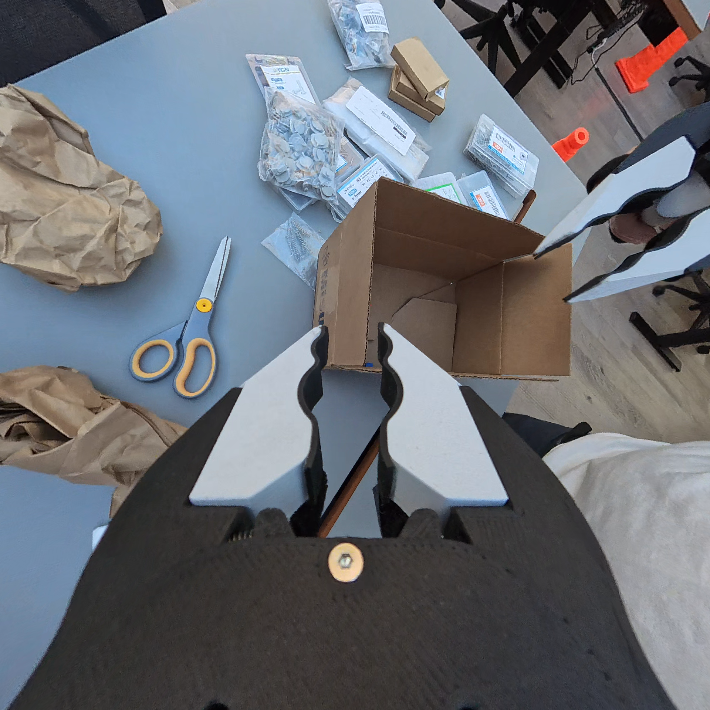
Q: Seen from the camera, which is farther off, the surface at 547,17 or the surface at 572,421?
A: The surface at 547,17, by depth.
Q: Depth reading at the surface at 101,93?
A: 35.7 centimetres.
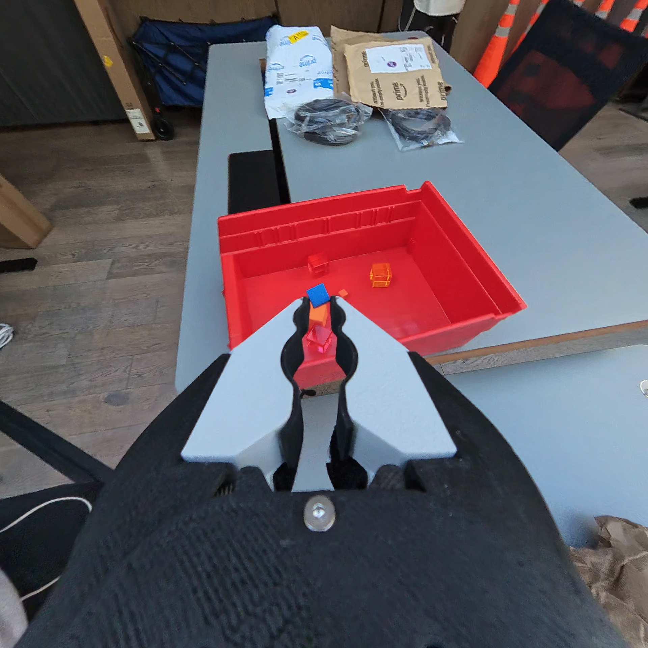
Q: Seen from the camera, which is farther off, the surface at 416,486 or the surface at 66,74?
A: The surface at 66,74, by depth.
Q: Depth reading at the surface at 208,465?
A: 6.2 centimetres.
